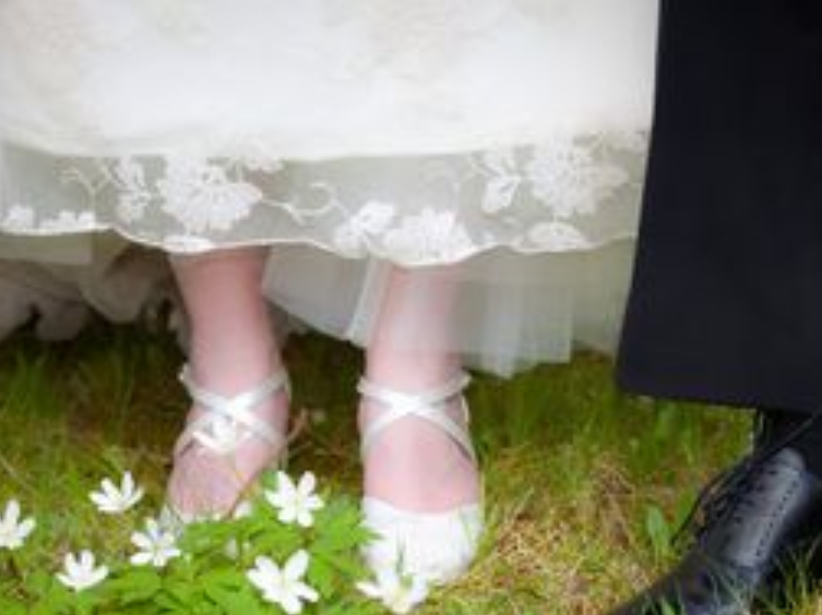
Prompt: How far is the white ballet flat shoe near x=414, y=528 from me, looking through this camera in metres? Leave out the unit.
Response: 1.80

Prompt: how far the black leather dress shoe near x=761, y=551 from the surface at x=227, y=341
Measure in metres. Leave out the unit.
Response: 0.41

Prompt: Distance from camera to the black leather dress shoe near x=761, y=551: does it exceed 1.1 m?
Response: yes

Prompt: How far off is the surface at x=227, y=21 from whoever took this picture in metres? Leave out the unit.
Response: 1.71

